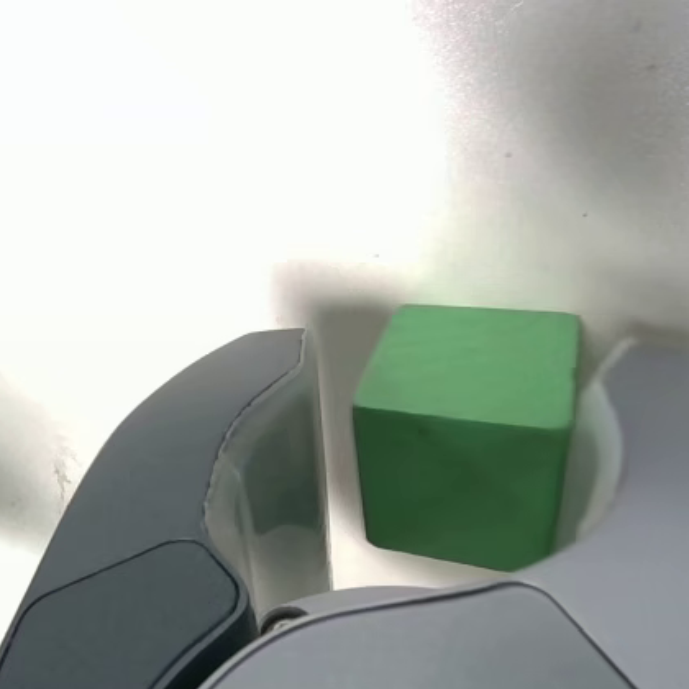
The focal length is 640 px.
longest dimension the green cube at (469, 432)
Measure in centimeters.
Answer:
5.4 centimeters
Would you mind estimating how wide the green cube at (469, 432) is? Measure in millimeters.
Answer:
37 millimeters
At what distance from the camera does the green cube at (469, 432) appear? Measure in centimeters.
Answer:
11.1 centimeters
